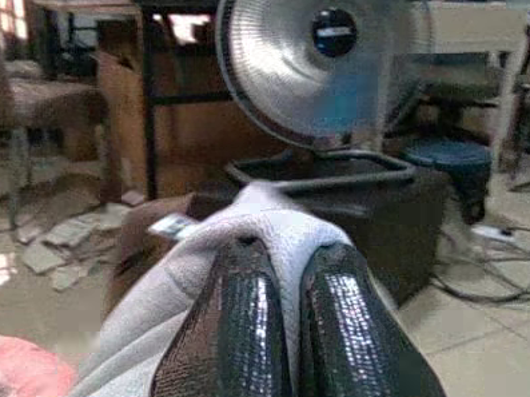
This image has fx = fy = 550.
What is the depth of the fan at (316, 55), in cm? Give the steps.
True span: about 43.3 cm
Edge pixels: (221, 63), (430, 46)
Apparent span = sqrt((430 - 221)^2 + (63 - 46)^2) = 210 px
Distance = focal length * true span / apparent span = 550 * 43.3 / 210 = 113.4 cm
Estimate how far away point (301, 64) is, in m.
1.10
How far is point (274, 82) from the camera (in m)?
1.10
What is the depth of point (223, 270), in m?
0.08
